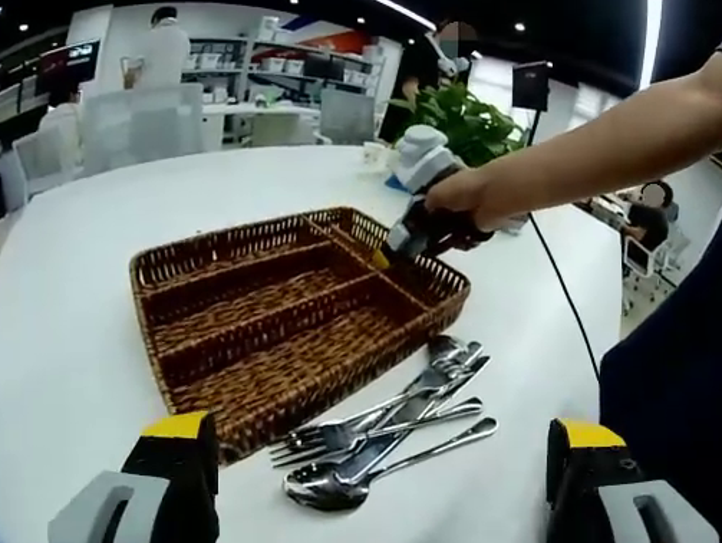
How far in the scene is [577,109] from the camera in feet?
11.699

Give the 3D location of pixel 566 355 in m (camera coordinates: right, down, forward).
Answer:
(0.289, 0.121, 0.346)

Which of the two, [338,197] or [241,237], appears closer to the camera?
[241,237]

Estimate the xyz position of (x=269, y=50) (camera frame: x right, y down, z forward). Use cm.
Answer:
(-149.7, -337.8, 361.8)

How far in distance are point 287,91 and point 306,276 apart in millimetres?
4705

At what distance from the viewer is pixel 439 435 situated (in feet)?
0.763

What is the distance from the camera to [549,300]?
1.531 ft

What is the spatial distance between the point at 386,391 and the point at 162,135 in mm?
1060

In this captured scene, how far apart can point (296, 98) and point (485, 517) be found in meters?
5.096

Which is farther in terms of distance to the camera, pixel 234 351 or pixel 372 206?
pixel 372 206

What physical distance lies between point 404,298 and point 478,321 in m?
0.132

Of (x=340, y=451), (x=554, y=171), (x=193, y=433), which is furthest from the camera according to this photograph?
(x=554, y=171)

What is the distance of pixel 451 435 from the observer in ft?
0.766

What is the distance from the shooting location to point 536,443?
22.8 centimetres

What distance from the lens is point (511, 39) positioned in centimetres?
347.1

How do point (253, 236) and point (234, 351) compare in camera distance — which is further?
point (253, 236)

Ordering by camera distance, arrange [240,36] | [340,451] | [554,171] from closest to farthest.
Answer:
[340,451], [554,171], [240,36]

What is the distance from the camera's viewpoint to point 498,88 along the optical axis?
4169 millimetres

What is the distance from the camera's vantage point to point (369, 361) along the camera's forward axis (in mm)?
251

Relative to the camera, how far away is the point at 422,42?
1.295 metres

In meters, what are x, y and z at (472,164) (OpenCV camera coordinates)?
(0.263, -0.256, 0.654)

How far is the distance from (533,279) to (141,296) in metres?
0.621

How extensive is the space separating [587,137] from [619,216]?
283.4 cm
